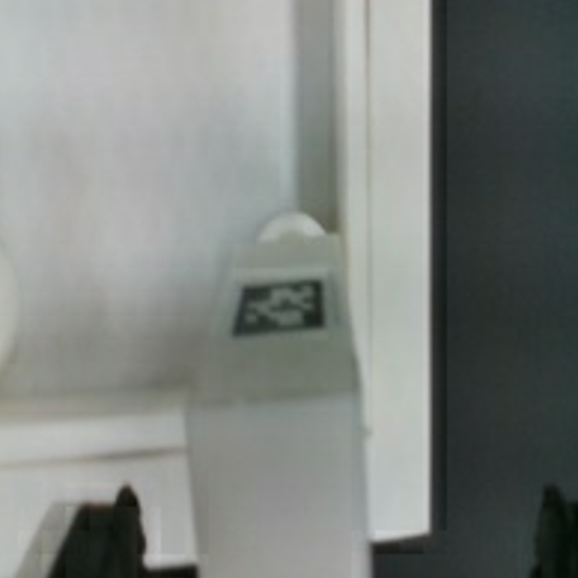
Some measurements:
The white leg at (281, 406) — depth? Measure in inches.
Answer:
3.2 in.
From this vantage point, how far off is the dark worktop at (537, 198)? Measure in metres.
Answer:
0.189 m.
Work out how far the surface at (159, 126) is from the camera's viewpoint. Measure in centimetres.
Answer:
17.5 cm.
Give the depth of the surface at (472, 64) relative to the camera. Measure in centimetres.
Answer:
18.5 cm.
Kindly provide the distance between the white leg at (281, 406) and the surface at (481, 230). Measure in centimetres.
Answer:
13.5 cm.
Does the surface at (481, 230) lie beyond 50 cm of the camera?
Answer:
No.
